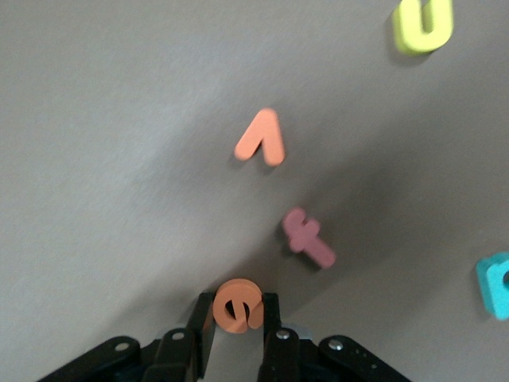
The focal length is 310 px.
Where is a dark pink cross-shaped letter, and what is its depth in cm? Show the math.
Position in the image: (308, 239)
Edges: (289, 248), (317, 234)
Size in the image = sqrt((317 - 289)^2 + (248 - 234)^2) = 31 px
Physical size: about 1.5 cm
Depth = focal length * physical size / size in the image = 310 * 1.5 / 31 = 15.0 cm
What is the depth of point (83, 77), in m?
0.141
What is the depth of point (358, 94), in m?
0.148
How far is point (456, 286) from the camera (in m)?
0.164
